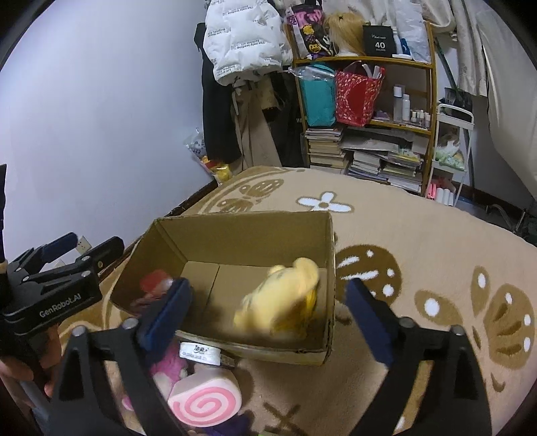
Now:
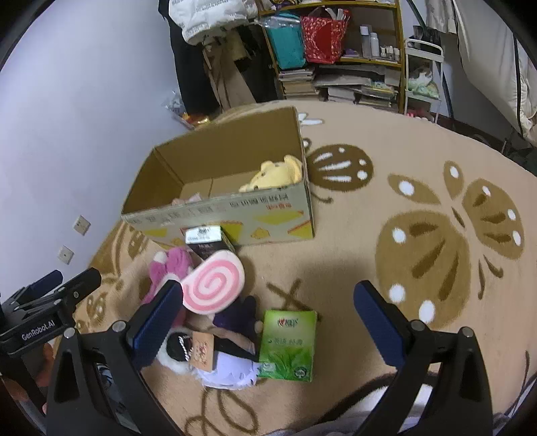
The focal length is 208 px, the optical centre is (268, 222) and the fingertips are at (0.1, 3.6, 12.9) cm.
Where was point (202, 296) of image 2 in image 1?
[194, 414]
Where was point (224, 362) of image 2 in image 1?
out of view
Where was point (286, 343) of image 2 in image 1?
out of view
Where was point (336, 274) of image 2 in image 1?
[339, 407]
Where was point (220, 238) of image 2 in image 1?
[219, 362]
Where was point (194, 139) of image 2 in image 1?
[203, 222]
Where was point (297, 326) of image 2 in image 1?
out of view
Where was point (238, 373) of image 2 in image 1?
out of view
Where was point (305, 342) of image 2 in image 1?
out of view
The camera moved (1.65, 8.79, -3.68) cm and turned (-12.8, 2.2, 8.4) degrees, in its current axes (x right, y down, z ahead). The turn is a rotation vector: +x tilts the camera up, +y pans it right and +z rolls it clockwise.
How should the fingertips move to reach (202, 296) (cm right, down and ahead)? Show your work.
Match in image 1: (194, 414)
Lens distortion: too large to triangulate
Estimated depth ~ 20.2 cm
Right of the camera ~ -7.0 cm
Down from the camera ~ 7.8 cm
From the fingertips = (right, down, depth) - fingertips = (-7.0, 7.8, 20.2) - (0.1, 3.6, 12.9) = (-7.1, 4.2, 7.3) cm
Would closing now pinch that exact spot? no
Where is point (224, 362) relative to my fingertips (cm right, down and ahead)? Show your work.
Match in image 1: out of view, so can't triangulate
Estimated depth ~ 16.4 cm
Right of the camera ~ -4.3 cm
Down from the camera ~ 13.5 cm
From the fingertips = (right, down, depth) - fingertips = (-4.3, 13.5, 16.4) - (0.1, 3.6, 12.9) = (-4.4, 9.9, 3.5) cm
Would closing now pinch that exact spot? no
